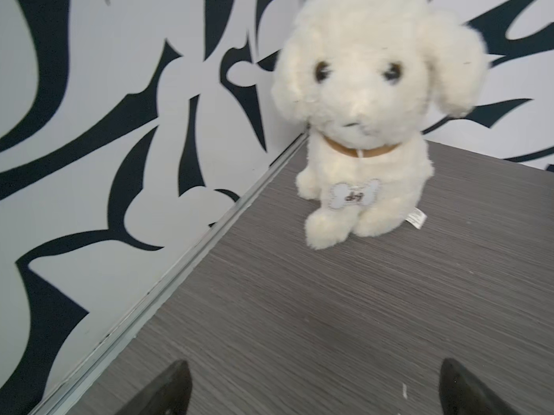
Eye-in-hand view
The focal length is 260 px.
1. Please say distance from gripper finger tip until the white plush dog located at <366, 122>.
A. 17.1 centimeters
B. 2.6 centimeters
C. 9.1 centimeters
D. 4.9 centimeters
A.
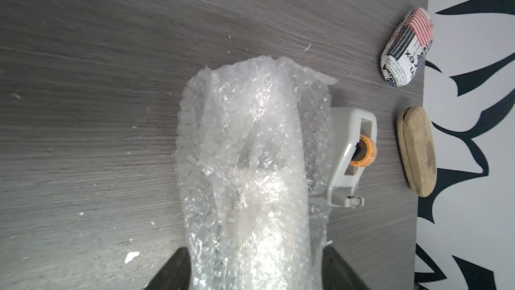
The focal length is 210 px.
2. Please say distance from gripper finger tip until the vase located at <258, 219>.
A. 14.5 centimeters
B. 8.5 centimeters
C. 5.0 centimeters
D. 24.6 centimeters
C.
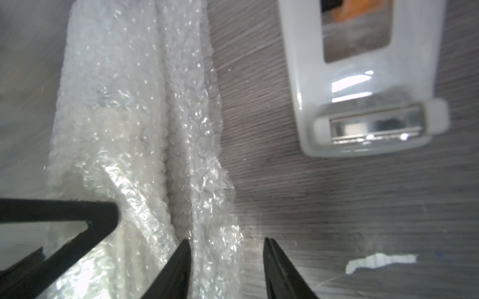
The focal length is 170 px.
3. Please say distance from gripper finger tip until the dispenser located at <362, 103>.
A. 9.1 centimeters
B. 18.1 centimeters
A.
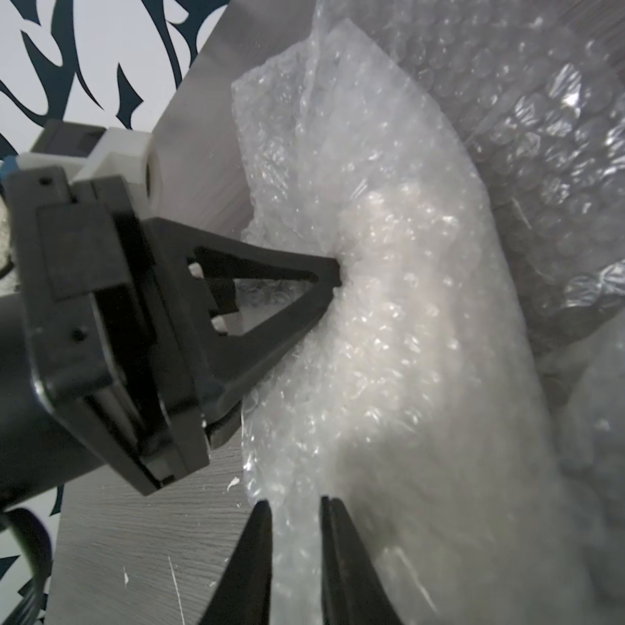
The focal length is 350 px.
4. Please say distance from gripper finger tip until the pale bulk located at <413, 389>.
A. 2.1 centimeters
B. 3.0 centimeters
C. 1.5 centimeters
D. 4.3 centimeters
D.
